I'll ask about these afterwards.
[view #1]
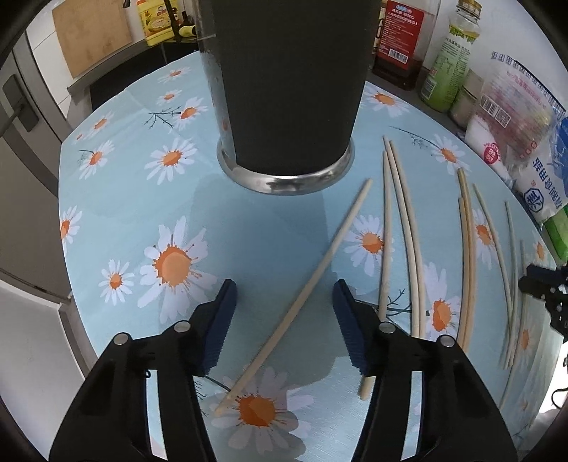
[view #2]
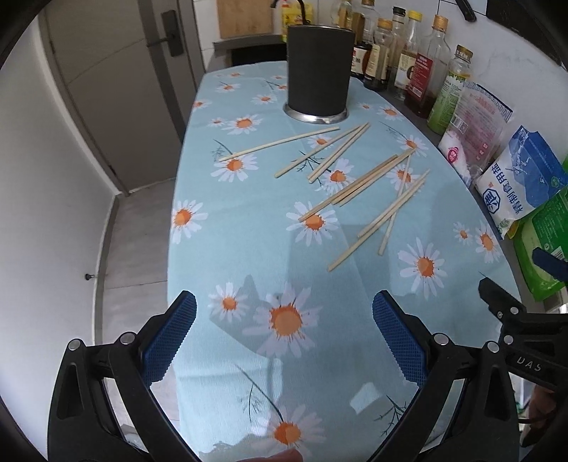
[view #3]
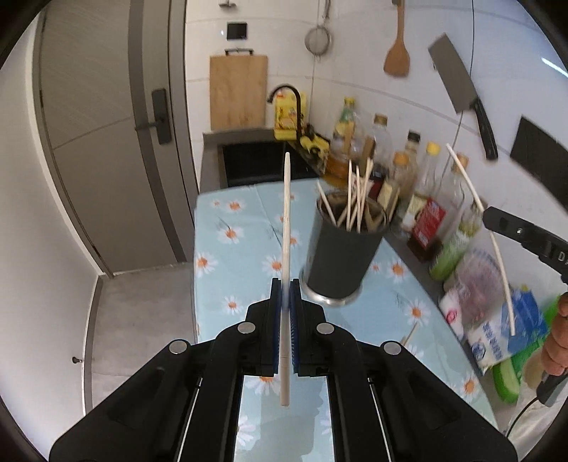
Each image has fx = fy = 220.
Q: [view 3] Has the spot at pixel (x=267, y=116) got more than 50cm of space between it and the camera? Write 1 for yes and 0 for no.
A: 1
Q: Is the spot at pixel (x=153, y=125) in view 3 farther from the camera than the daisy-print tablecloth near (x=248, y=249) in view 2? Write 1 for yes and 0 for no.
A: 1
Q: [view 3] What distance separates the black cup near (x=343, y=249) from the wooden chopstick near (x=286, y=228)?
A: roughly 14.3cm
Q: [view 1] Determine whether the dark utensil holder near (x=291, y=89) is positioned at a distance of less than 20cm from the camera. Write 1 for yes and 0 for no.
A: 1
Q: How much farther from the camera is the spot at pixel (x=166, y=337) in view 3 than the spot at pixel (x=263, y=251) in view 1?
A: 90.6cm
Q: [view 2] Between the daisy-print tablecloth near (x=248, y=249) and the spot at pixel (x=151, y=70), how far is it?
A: roughly 120.6cm
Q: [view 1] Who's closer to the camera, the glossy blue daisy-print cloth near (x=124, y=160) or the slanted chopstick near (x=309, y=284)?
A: the slanted chopstick
